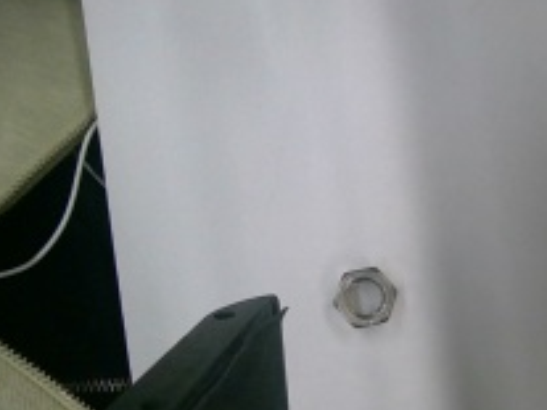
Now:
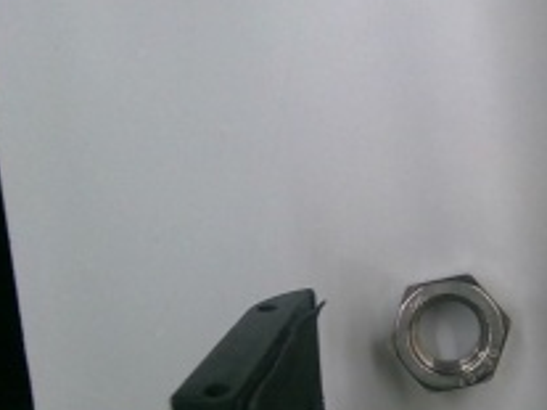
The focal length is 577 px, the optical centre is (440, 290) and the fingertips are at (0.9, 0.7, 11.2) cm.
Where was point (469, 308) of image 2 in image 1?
[375, 284]
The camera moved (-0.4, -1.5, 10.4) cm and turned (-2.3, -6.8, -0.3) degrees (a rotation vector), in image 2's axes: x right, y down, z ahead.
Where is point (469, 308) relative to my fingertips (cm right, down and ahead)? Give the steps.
In image 1: (375, 284)
Lens distortion: small
With the camera's turn undone = (375, 284) rotated by (2.3, 6.8, 0.3) degrees = (444, 261)
Shift in y = 261 - 308 = -47 px
Pixels from centre = 261 - 290 = -29 px
Depth = (focal length * move down - pixels from centre * move ahead) / shift = (577 * (-1.5) - (-29) * 10.4) / (-47) = (-865.5 - (-301.6)) / (-47) = -563.9 / (-47) = 12.0 cm
Right of the camera = (x - centre x) * depth / focal length = (469 - 440) * 12.0 / 577 = 0.6 cm
Down from the camera = (y - centre y) * depth / focal length = (308 - 290) * 12.0 / 577 = 0.4 cm
Offset = (right, down, depth) - fingertips = (0.6, 0.4, 12.0) - (0.9, 0.7, 11.2) = (-0.3, -0.3, 0.8) cm
Between the fingers? maybe
